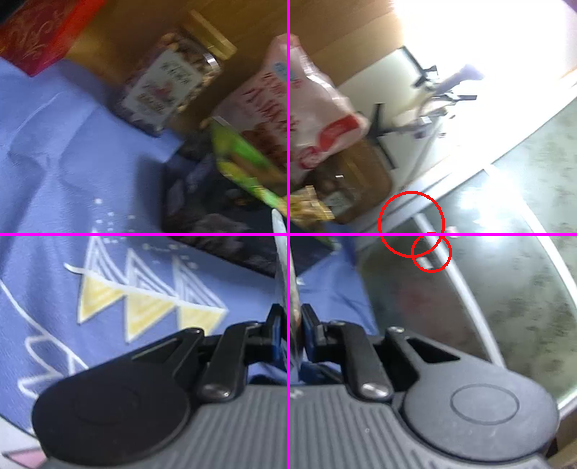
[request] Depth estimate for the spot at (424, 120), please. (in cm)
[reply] About 45.8 centimetres.
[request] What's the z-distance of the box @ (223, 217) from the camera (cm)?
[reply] About 23.1 centimetres.
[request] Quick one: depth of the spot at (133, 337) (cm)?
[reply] About 14.5 centimetres.
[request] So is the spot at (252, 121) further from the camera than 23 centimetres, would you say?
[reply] Yes.
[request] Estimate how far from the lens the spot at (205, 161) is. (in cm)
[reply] About 21.4 centimetres.
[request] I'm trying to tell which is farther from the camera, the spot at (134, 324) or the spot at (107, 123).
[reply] The spot at (107, 123).
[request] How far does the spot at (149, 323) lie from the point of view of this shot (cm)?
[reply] About 16.1 centimetres.
